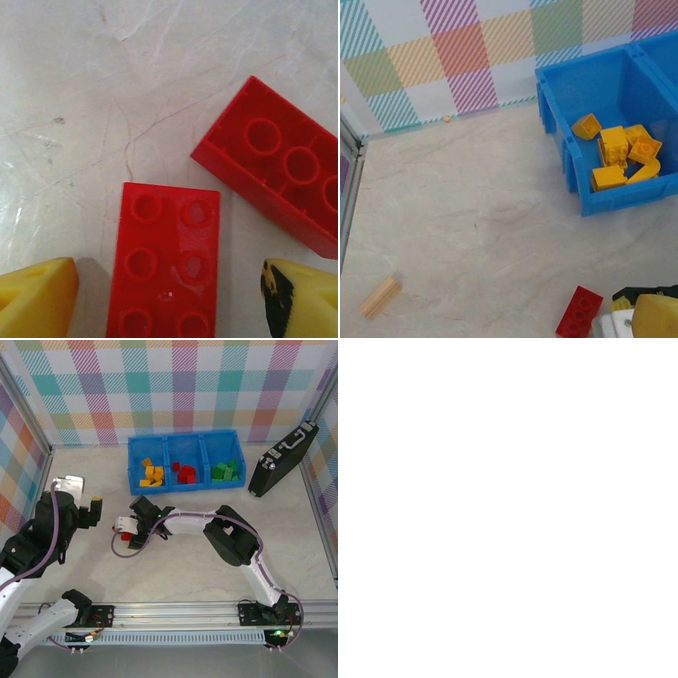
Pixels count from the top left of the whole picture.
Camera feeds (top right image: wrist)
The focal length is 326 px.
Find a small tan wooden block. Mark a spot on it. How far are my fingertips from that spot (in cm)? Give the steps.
Where the fingertips would meet: at (478, 313), depth ~ 9.3 cm
Small tan wooden block: at (379, 296), depth ~ 44.7 cm
Ahead = object depth - fingertip depth = 44.7 - 9.3 = 35.4 cm
Right of the fingertips ~ -13.4 cm
Down from the fingertips ~ 11.0 cm
Total distance = sqrt(ahead**2 + right**2 + down**2) = sqrt(35.4**2 + (-13.4)**2 + 11.0**2) = 39.4 cm
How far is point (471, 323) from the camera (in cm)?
42.1
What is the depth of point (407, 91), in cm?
65.2
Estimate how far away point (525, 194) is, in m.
0.52
